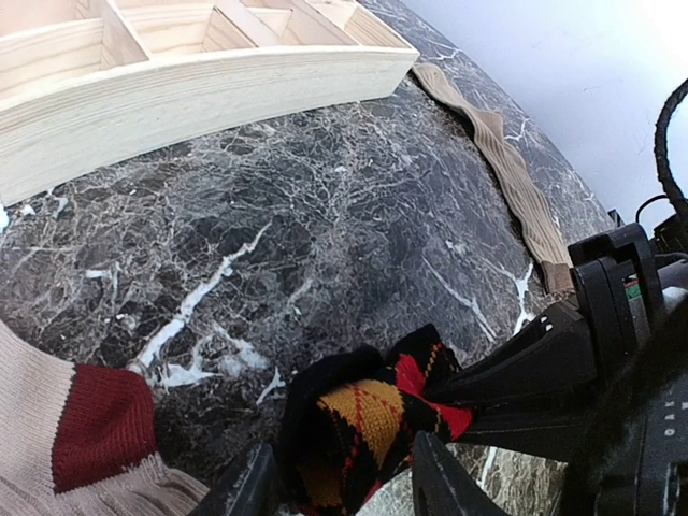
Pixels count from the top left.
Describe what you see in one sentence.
A black robotic gripper holds a black, red and yellow patterned sock over a dark marbled surface, with other socks and a divided wooden tray nearby.
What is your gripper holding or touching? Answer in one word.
Sock
Let me know the depth of the wooden tray located at column 194, row 91. Report lengths in meters. Round it. Reply in plain English.
I'd estimate 0.16 metres.
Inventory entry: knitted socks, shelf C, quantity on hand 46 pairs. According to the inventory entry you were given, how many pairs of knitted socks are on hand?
There are 46 pairs on hand.
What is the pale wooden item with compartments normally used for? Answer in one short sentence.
It is used for sorting and storing small items.
